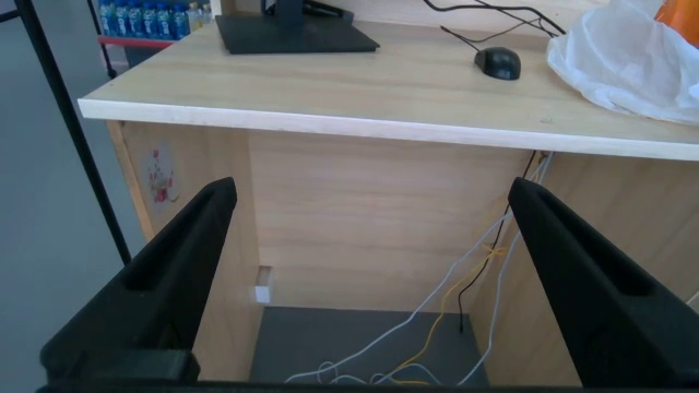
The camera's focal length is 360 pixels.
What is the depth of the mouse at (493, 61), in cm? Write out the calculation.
True size ~ 6.5 cm
Edges: (475, 58), (520, 67)
Apparent size = sqrt((520 - 475)**2 + (67 - 58)**2) = 46 px
Depth = focal length * true size / apparent size = 360 * 6.5 / 46 = 50.9 cm
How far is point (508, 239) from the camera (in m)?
1.038
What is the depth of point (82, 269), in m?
1.342
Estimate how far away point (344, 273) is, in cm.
117.5
